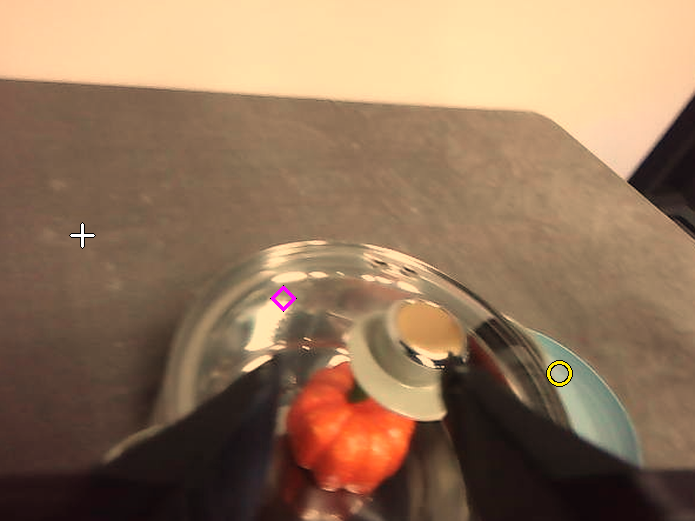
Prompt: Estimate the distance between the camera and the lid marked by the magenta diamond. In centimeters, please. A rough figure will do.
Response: about 36 cm

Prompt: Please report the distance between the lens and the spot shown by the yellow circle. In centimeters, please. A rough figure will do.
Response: about 55 cm

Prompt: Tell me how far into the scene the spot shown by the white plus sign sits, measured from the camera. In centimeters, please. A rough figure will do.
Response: about 51 cm

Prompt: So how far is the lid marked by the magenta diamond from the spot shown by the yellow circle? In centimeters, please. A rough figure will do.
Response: about 34 cm

